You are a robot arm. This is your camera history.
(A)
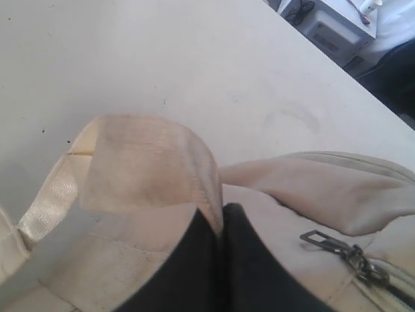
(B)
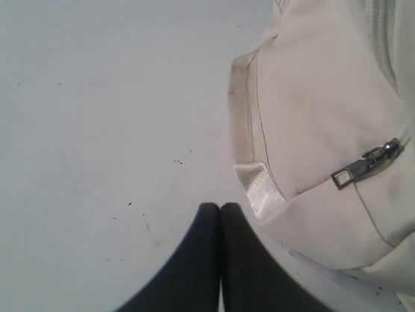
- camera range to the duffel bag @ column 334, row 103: 23.8 centimetres.
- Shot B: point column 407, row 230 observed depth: 17.8 centimetres.
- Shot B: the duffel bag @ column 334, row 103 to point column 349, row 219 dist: 7.8 centimetres.
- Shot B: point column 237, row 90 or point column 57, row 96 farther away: Point column 57, row 96.
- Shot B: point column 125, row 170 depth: 31.4 centimetres.
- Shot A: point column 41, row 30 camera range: 36.6 centimetres.
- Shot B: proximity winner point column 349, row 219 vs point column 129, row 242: Point column 349, row 219.
